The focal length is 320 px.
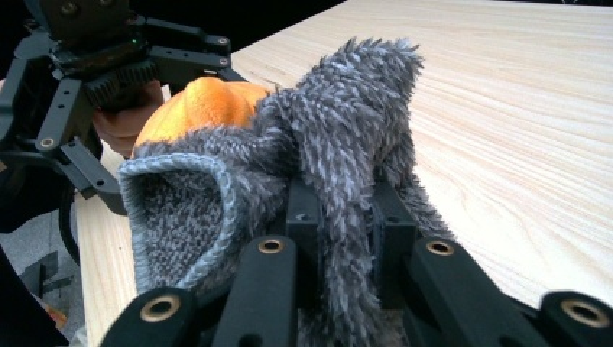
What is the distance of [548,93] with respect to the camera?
274 millimetres

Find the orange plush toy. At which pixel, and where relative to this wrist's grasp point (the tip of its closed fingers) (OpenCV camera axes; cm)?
(203, 101), offset (-4.6, -3.2, 0.0)

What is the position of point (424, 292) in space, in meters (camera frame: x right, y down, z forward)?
(0.023, 0.024, 0.062)

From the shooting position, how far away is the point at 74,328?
1.002 m

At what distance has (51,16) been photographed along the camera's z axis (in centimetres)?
16.4

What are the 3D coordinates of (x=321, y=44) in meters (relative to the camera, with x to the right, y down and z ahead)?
(0.024, -0.200, 0.486)

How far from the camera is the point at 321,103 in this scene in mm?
85

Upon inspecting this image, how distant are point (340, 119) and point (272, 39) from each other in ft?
1.735

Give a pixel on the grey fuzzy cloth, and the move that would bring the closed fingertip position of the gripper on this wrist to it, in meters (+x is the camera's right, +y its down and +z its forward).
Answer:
(347, 122), offset (0.002, -0.020, -0.029)

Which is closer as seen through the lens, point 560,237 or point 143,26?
point 560,237

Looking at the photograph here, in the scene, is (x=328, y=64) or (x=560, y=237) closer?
(x=328, y=64)

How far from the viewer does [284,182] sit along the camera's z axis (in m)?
0.092

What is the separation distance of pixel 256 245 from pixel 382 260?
3.0cm

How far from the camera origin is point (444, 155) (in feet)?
0.811

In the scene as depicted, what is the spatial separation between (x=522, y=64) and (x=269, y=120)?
1.107ft

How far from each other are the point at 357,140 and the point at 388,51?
2.9cm

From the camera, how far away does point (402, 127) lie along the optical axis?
0.094 m

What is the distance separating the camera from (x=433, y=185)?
8.94 inches

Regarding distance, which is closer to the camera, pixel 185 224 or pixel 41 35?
pixel 185 224
